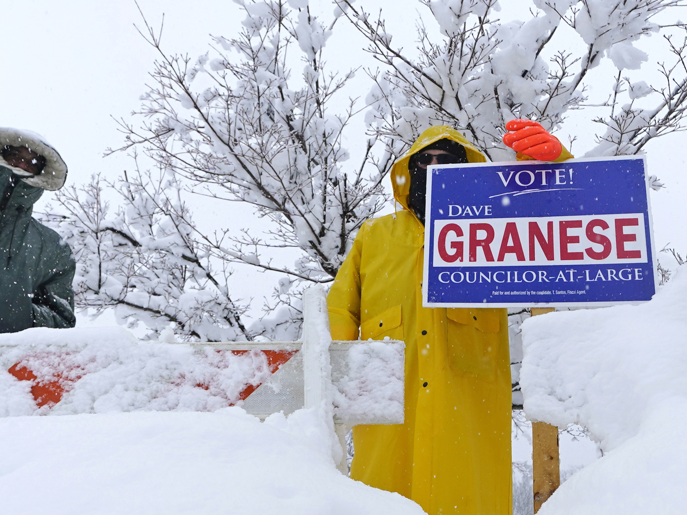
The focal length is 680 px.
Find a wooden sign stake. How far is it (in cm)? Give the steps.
Position in the image: (544, 449)
Opposite edges: (537, 510), (542, 308)
Size in pixels = √((542 - 537)² + (510 - 308)²) = 202 px
True size ≈ 58.2 cm
Depth = focal length × true size / size in pixels = 680 × 58.2 / 202 = 195.9 cm
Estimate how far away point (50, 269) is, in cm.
215.7
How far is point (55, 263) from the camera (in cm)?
216.6
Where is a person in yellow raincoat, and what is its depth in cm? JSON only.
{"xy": [436, 355], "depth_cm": 173.5}
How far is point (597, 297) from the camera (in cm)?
136.5
